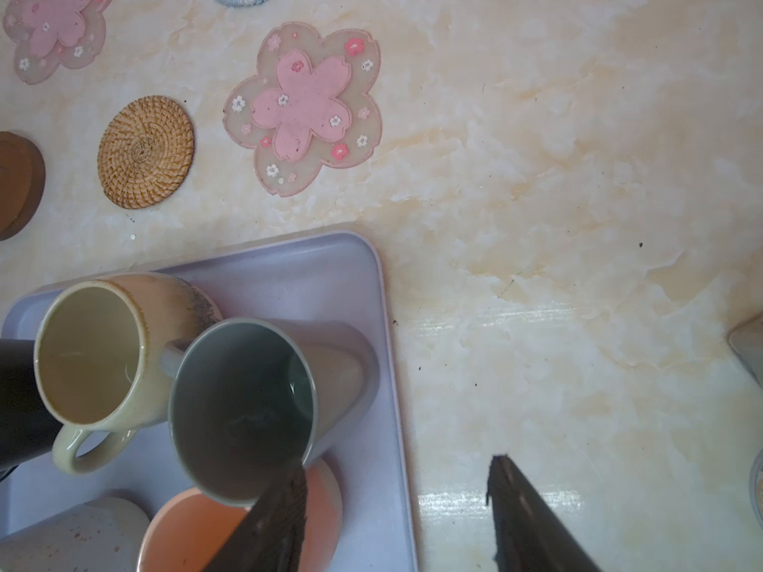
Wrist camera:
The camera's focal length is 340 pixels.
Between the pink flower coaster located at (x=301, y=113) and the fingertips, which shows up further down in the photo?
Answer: The fingertips.
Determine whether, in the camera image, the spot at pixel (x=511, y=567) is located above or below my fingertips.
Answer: Below.
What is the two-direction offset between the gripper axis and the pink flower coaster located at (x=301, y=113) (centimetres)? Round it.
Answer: Left 8 centimetres / up 7 centimetres.
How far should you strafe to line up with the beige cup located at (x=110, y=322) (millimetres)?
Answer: Left 203 millimetres.
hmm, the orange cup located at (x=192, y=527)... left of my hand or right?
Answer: Left.
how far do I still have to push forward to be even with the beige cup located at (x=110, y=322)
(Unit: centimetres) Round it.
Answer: 15 centimetres.
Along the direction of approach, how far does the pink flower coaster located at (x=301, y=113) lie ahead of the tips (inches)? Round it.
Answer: 11 inches.
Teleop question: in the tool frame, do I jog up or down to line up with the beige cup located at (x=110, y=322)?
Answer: Down.
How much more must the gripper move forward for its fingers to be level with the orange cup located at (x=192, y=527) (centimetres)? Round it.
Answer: 6 centimetres.
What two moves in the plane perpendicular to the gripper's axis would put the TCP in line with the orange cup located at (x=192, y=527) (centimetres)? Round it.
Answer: Left 12 centimetres / down 13 centimetres.
